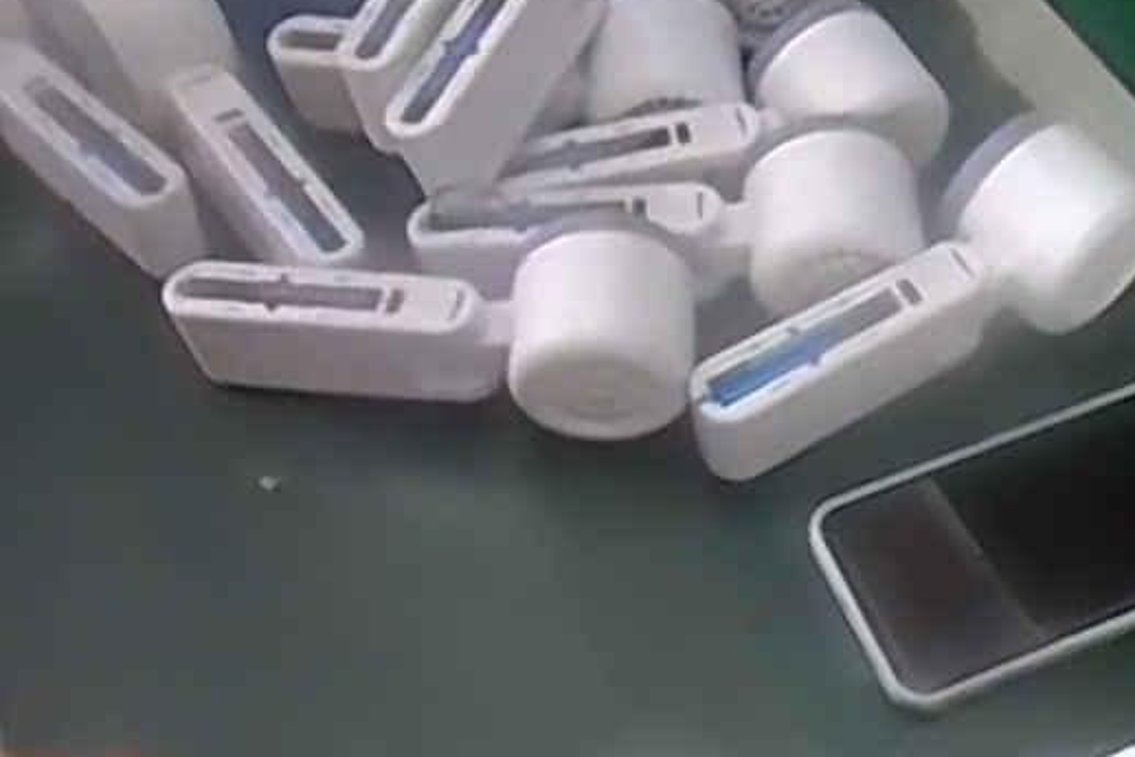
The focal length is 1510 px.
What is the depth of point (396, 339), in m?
0.46
